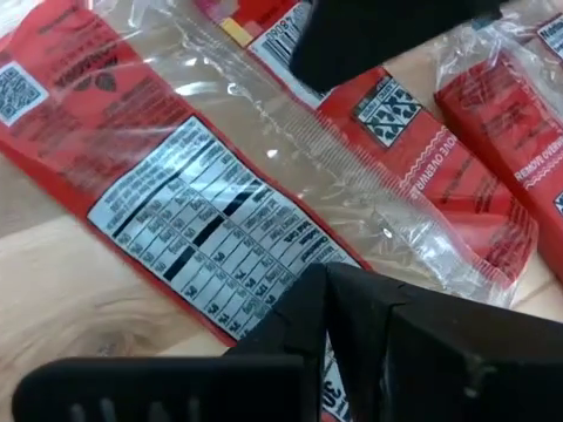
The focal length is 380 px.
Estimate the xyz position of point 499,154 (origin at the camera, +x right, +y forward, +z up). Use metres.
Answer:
(0.076, 0.131, 0.020)

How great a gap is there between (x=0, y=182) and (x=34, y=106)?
0.02 metres

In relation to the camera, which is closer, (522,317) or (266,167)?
(522,317)

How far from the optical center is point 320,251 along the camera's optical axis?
0.11 meters

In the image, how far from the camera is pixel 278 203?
106 millimetres

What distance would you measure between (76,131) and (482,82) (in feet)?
0.45

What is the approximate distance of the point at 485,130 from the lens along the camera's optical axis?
13.3cm

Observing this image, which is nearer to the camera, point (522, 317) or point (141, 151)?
point (522, 317)

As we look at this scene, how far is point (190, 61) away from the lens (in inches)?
4.25

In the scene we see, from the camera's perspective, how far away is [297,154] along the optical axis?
4.40 inches

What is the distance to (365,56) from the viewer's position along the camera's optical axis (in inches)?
3.24

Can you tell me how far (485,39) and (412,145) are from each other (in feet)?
0.21

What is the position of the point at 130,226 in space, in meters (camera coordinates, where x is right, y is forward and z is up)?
(-0.038, 0.097, -0.004)

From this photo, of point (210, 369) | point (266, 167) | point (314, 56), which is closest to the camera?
point (210, 369)

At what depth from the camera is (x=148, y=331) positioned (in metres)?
0.10

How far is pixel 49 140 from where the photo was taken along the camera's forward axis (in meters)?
0.10

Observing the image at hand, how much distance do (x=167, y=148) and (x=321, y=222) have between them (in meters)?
0.05

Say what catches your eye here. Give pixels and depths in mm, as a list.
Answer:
- bag [161, 199]: 99 mm
